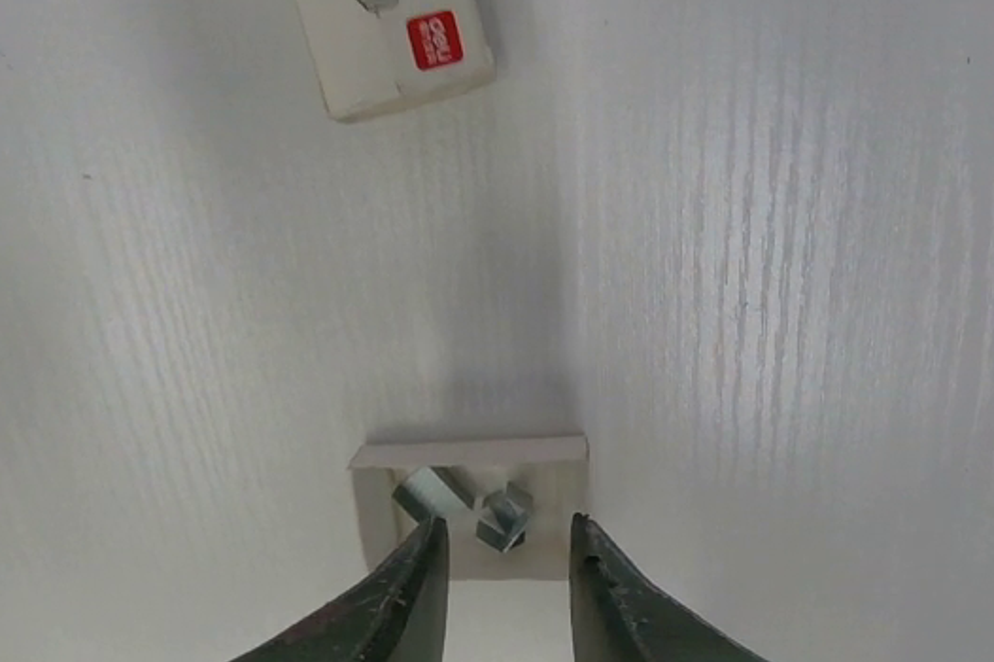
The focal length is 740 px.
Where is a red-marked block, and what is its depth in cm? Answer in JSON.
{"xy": [397, 46], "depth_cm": 12.8}
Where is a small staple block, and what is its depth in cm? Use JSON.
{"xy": [435, 494], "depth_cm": 17.1}
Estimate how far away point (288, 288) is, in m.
0.161
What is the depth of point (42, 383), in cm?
17.2
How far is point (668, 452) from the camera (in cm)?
17.1
